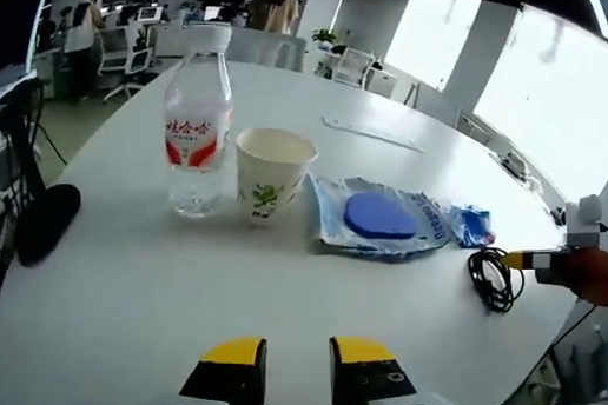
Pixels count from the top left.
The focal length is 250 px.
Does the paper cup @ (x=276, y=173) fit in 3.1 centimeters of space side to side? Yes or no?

No

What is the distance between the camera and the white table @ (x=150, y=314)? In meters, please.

Approximately 0.157 meters

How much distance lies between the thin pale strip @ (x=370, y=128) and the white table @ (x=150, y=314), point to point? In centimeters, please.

Approximately 60.4 centimeters

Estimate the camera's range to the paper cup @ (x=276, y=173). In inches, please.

Approximately 7.8 inches

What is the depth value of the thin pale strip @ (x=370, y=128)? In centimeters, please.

Approximately 57.6 centimeters

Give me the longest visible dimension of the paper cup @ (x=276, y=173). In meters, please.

Approximately 0.093 meters

